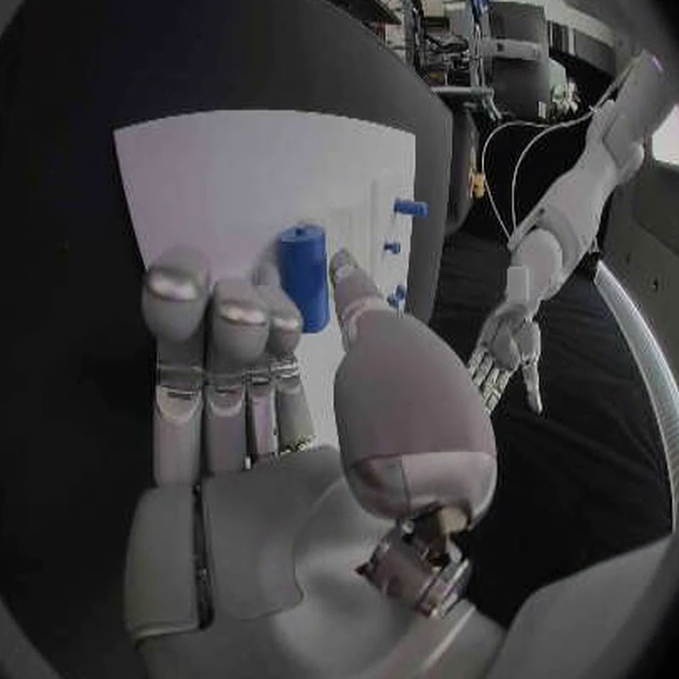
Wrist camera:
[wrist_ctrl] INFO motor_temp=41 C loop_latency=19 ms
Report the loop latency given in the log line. 19 ms
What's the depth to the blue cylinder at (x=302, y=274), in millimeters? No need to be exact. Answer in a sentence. In this image, the depth of the blue cylinder at (x=302, y=274) is roughly 136 mm.
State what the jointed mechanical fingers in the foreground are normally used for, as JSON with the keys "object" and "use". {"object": "robotic fingers", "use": "grasping and handling objects"}
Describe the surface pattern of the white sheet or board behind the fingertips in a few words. Mostly plain, no bold pattern
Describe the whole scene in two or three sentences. A grey robotic hand fills the foreground, with its fingers and thumb around a blue cylinder in front of a white panel that has small blue pegs on its right side. Another robot arm and hand hang on the right over dark fabric. Equipment and cables can be seen in the background at the top.
